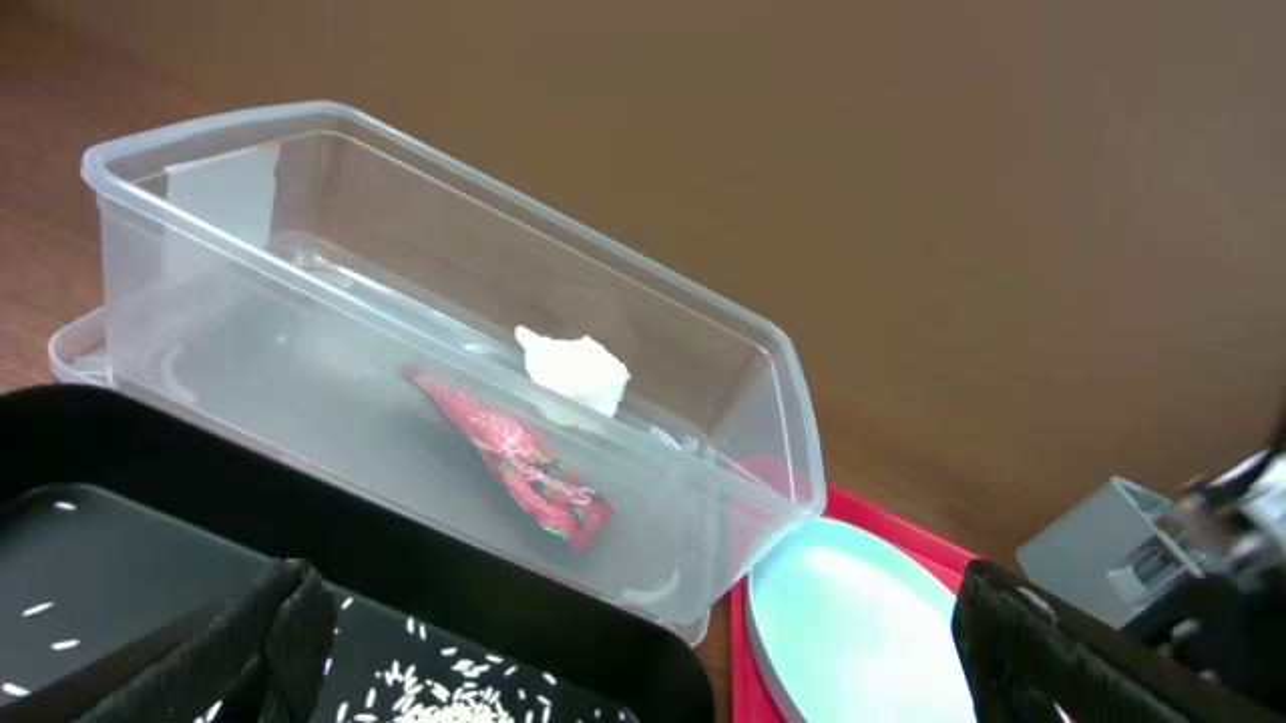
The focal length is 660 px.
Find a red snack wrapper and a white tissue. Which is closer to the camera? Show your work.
Red snack wrapper: pixel (555, 499), depth ≈ 28.1 cm
White tissue: pixel (573, 368), depth ≈ 37.7 cm
Compare the depths: 28.1 < 37.7
Closer: red snack wrapper
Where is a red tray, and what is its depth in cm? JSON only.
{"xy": [921, 541], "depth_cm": 47.6}
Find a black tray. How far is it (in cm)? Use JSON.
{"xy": [193, 509], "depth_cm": 24.4}
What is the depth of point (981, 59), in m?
0.516
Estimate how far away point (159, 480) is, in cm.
24.1
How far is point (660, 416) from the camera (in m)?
0.449
